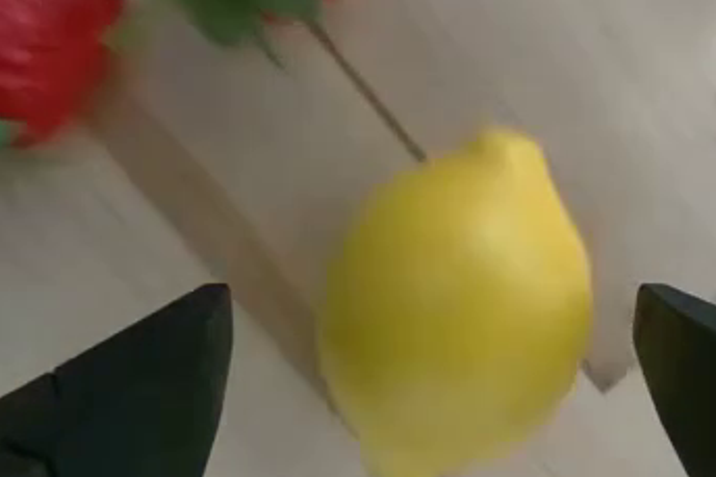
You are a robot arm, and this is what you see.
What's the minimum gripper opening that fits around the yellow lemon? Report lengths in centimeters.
Probably around 5.0cm.
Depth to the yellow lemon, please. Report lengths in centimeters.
I'd estimate 10.7cm.
